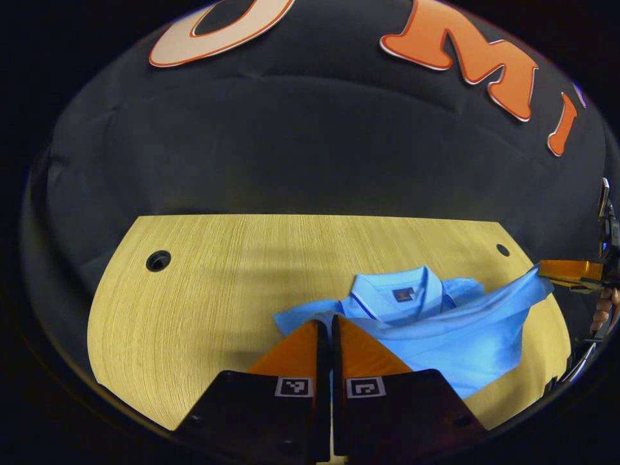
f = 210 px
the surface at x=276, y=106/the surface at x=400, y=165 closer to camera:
the surface at x=276, y=106
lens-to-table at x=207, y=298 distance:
0.27 m
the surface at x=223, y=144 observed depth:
0.30 m
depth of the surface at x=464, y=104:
0.21 m
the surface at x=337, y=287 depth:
0.31 m
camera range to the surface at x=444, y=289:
0.30 m
